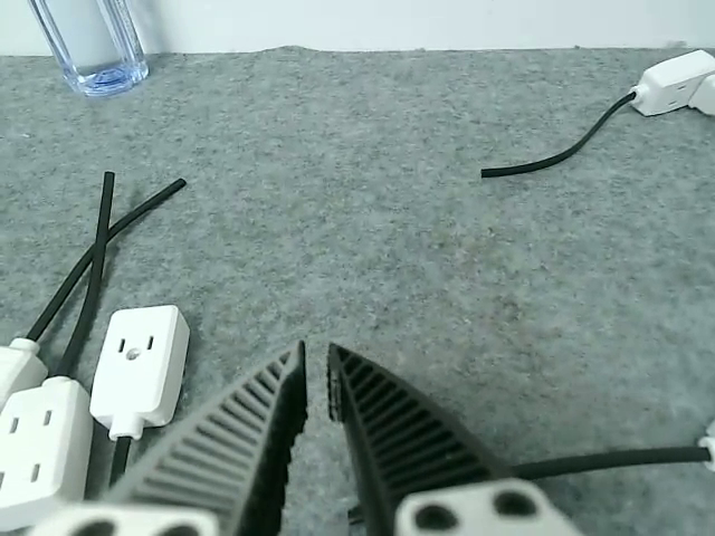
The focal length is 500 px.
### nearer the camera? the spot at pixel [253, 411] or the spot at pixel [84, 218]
the spot at pixel [253, 411]

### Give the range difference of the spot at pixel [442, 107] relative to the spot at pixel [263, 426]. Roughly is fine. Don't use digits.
twenty-three centimetres

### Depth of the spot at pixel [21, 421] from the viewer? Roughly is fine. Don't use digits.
eighteen centimetres

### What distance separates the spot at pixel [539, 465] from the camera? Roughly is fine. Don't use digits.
seventeen centimetres

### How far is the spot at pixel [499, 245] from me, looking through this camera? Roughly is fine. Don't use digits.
twenty-four centimetres

